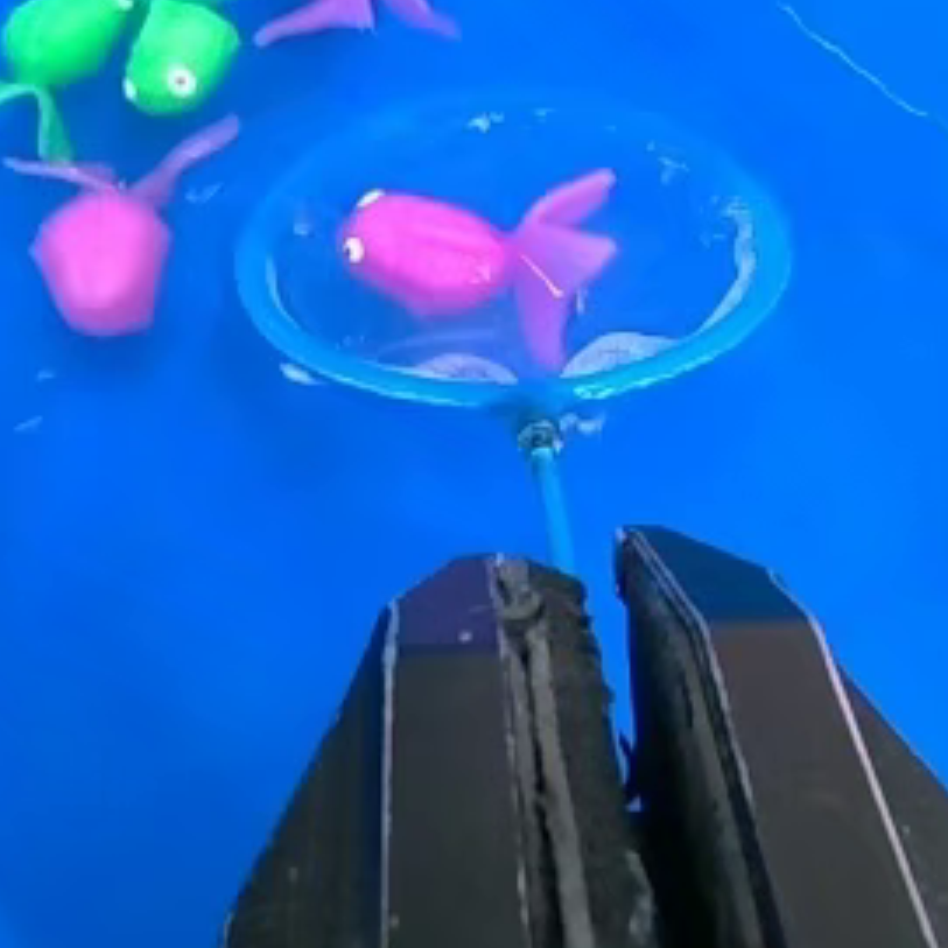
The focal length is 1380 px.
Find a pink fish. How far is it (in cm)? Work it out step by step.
Pixel: (425, 250)
Edge pixels: (376, 189), (596, 278)
Size in pixels = √((596 − 376)² + (278 − 189)²) = 237 px
Real size ≈ 3.3 cm
Distance from the camera = focal length × real size ÷ size in pixels = 1380 × 3.3 ÷ 237 = 19.2 cm
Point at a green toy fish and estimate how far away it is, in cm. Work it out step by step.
Pixel: (183, 54)
Edge pixels: (156, 113), (201, 7)
Size in pixels = √((201 − 156)² + (113 − 7)²) = 115 px
Real size ≈ 1.9 cm
Distance from the camera = focal length × real size ÷ size in pixels = 1380 × 1.9 ÷ 115 = 22.8 cm
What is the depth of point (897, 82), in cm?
20.9
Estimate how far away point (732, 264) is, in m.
0.19
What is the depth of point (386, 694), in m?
0.07
